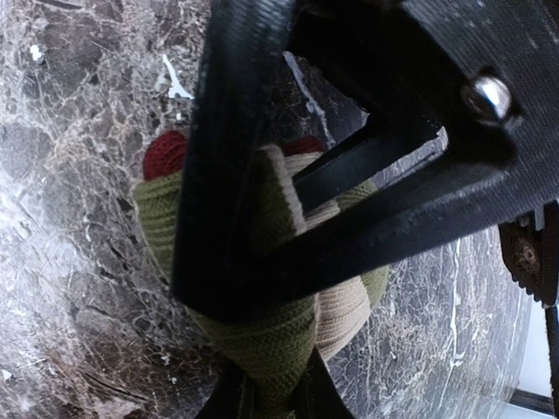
Query: What's the z-distance of the surface at x=385, y=255 from the camera?
[1] 19.2 cm [2] 11.9 cm [3] 4.6 cm [4] 7.4 cm
Result: 3
Query: Does the surface at x=485, y=325 lie farther from the camera than the surface at x=369, y=150?
[1] Yes [2] No
Result: 1
Query: How much is the distance from the surface at x=369, y=150 to the surface at x=485, y=325?
[1] 17.2 cm [2] 10.9 cm [3] 6.9 cm [4] 27.1 cm
Result: 4
Query: How far is it from the surface at x=10, y=230 over to the surface at x=366, y=286?
[1] 12.2 cm [2] 24.9 cm
Result: 1
